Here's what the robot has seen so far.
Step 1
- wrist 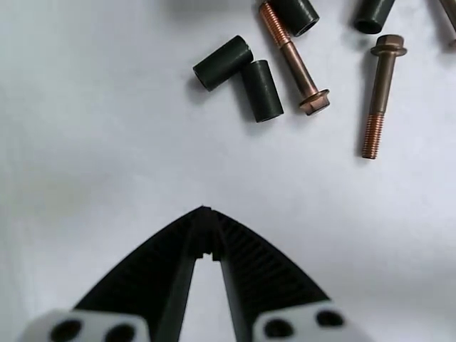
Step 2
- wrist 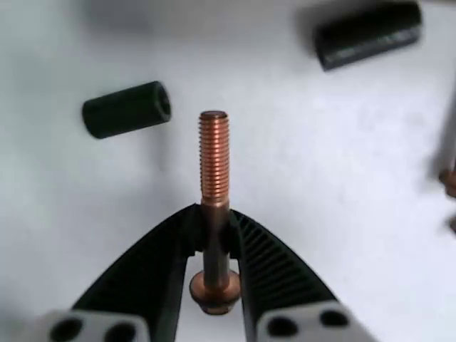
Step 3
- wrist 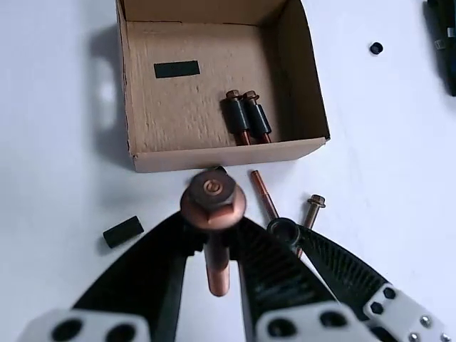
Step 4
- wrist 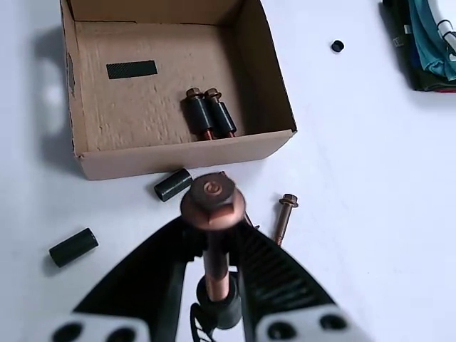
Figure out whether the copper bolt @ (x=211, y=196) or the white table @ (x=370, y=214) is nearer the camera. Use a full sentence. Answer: Checking the white table @ (x=370, y=214) against the copper bolt @ (x=211, y=196), the one with less depth is the copper bolt.
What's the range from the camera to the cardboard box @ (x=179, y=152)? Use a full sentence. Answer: The cardboard box @ (x=179, y=152) has a depth from the camera of 27.0cm.
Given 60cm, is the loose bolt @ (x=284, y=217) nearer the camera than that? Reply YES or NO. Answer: YES
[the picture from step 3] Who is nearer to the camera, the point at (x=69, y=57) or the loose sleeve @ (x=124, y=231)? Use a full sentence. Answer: In the depth comparison of the point at (x=69, y=57) and the loose sleeve @ (x=124, y=231), the closer one is the loose sleeve @ (x=124, y=231).
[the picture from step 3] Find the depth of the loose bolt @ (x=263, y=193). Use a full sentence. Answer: The loose bolt @ (x=263, y=193) is at a depth of 34.3cm.
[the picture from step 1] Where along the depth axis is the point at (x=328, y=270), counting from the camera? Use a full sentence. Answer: The depth of the point at (x=328, y=270) is 20.6cm.
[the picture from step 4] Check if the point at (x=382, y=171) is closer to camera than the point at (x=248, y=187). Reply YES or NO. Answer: NO
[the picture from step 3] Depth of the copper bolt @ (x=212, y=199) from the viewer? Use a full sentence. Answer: From the lens, the copper bolt @ (x=212, y=199) is about 11.2cm away.
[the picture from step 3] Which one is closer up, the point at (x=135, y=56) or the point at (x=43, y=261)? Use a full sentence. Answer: Between the point at (x=135, y=56) and the point at (x=43, y=261), the one more in the foreground is the point at (x=43, y=261).
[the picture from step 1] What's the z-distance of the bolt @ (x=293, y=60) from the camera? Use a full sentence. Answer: The estimated depth of the bolt @ (x=293, y=60) from the camera is 19.7cm.
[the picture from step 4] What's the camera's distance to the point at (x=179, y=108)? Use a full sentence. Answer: Along the camera's viewing axis, the point at (x=179, y=108) is 34.1cm out.
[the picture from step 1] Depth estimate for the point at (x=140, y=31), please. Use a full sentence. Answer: The photo places the point at (x=140, y=31) at a depth of 20.2cm.
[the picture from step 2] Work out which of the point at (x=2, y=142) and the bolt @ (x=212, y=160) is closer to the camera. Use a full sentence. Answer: Between the point at (x=2, y=142) and the bolt @ (x=212, y=160), the one closer to the camera is the bolt @ (x=212, y=160).
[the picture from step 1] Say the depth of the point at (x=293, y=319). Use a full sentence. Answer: The z-distance from the camera to the point at (x=293, y=319) is 7.6cm.
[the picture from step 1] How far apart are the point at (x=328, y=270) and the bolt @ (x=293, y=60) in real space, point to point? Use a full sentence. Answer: The 3D distance between the point at (x=328, y=270) and the bolt @ (x=293, y=60) comes to 13.4cm.
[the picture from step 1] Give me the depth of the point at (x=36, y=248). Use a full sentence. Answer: The range from the camera to the point at (x=36, y=248) is 20.4cm.
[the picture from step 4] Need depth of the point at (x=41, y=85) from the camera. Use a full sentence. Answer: The estimated depth of the point at (x=41, y=85) from the camera is 31.1cm.
